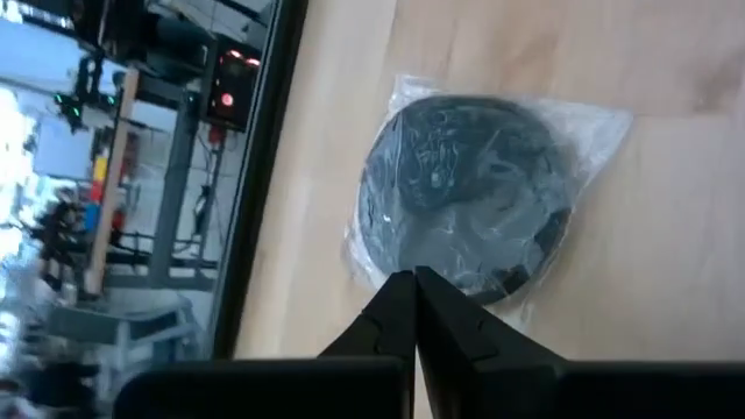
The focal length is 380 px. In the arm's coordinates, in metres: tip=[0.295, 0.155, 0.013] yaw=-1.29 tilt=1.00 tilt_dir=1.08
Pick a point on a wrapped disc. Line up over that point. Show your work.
Wrapped disc: pixel (473, 191)
Where the gripper would land: (468, 285)
Error right in the image ≈ 0.016 m
Error up in the image ≈ 0.024 m
Image right, in the arm's axes = (cos(yaw), sin(yaw)) = (cos(-1.29), sin(-1.29)) = (0.277, -0.961)
Image up, in the arm's axes = (-sin(yaw), cos(yaw)) = (0.961, 0.277)
Move = error right × image right + error up × image up = 0.016 × (0.277, -0.961) + 0.024 × (0.961, 0.277) = (0.027, -0.009) m
Goal = tip + move = (0.295, 0.155) + (0.027, -0.009) = (0.322, 0.146) m
Length of the move = √(0.027² + (-0.009)²) = 0.028 m
Lined up before the move (within 0.02 m)? 0.028 ≥ 0.02, so no
